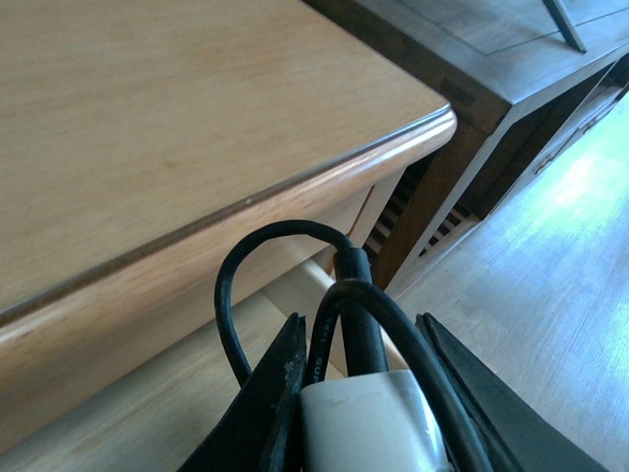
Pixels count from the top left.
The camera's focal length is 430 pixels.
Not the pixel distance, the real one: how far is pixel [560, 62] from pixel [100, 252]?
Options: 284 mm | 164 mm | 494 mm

494 mm

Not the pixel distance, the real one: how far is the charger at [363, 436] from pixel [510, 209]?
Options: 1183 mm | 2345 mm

1183 mm

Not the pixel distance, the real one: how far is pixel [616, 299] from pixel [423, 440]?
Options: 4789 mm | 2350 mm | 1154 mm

1154 mm

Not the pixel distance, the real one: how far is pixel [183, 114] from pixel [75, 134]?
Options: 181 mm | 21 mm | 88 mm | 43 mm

43 mm

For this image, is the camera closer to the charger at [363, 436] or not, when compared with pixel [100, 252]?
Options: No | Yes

Yes

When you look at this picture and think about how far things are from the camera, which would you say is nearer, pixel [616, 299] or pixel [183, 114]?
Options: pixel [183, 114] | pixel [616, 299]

pixel [183, 114]

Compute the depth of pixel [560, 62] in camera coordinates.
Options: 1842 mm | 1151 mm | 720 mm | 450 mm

450 mm

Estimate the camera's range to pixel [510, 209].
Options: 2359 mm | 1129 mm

1129 mm

